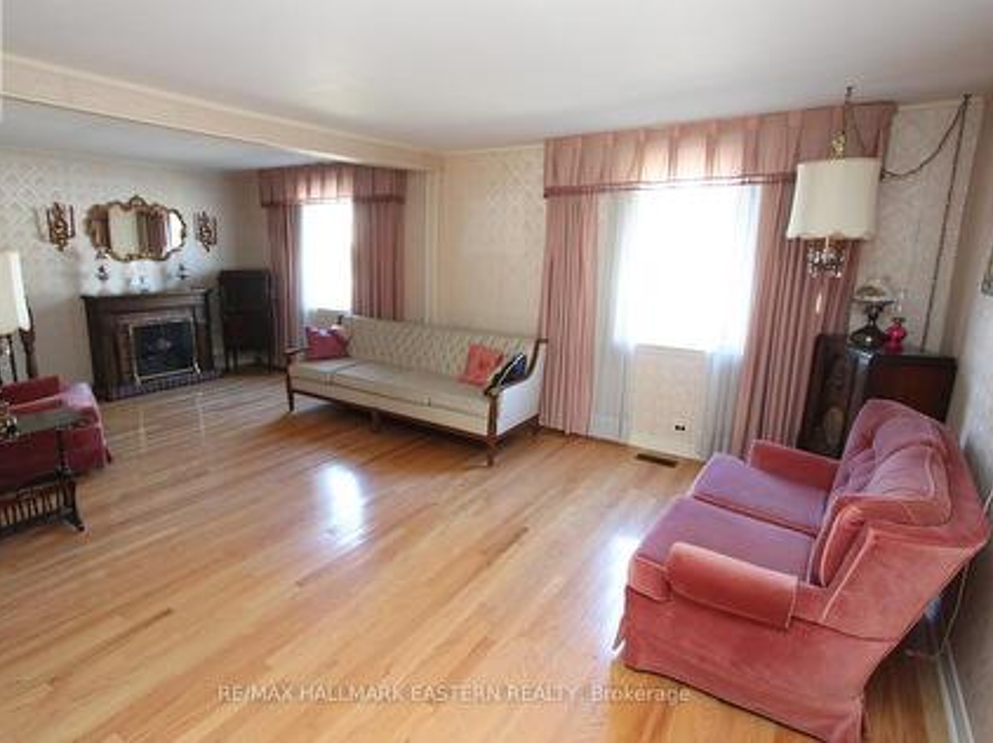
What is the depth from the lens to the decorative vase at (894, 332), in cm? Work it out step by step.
Edges: (901, 316), (891, 352)
Physical span parallel to the image plane ~ 19.1 cm
Span in pixels = sqrt((901 - 891)**2 + (352 - 316)**2) = 37 px
Focal length ~ 520 px
Depth = focal length * physical span / span in pixels = 520 * 19.1 / 37 = 268.4 cm
